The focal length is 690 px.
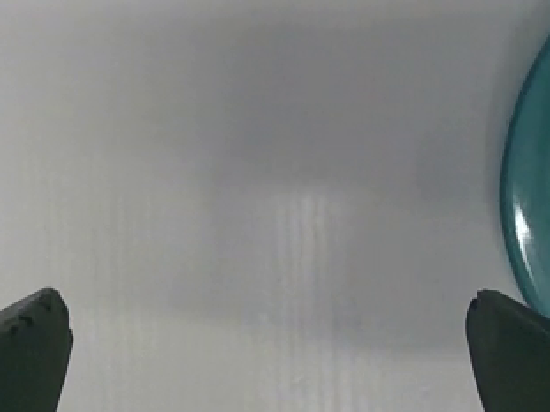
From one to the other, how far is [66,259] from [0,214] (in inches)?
1.12

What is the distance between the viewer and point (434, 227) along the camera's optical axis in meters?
0.211

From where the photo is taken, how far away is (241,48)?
215 millimetres

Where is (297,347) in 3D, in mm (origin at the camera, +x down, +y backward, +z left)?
(47, -226, -8)

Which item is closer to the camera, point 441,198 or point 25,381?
point 25,381

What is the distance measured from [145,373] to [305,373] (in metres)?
0.056

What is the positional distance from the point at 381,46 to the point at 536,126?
5.1 centimetres

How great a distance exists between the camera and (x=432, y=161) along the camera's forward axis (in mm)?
208

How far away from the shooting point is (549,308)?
0.207m

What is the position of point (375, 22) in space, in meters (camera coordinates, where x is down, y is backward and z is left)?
(-0.054, -0.205, -0.030)

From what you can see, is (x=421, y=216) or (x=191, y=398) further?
(x=191, y=398)

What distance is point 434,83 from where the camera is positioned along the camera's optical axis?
205mm

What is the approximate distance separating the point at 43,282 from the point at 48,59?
0.252ft

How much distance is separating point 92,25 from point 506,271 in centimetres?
15.2

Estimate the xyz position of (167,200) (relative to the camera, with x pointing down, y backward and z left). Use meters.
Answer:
(-0.002, -0.227, 0.036)

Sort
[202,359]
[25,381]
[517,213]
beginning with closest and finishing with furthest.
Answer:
[25,381]
[517,213]
[202,359]

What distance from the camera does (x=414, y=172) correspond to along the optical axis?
0.210 meters

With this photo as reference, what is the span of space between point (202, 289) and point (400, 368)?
0.229ft

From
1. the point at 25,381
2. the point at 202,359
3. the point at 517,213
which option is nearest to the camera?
the point at 25,381

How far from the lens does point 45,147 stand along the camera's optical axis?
0.766 ft

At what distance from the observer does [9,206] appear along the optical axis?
24.0cm

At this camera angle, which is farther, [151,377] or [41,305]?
[151,377]

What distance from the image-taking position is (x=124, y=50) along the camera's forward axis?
222 millimetres
